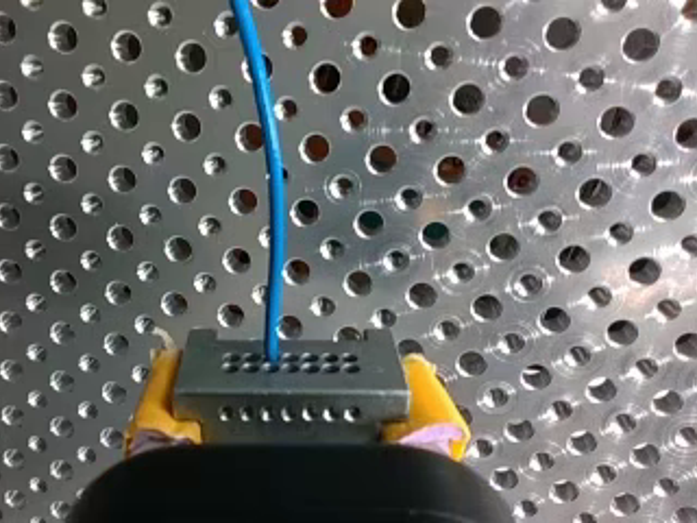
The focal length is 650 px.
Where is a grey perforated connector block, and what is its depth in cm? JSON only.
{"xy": [319, 397], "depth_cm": 11.3}
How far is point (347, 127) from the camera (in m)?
0.193
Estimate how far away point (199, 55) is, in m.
0.199
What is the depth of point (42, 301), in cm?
23.7
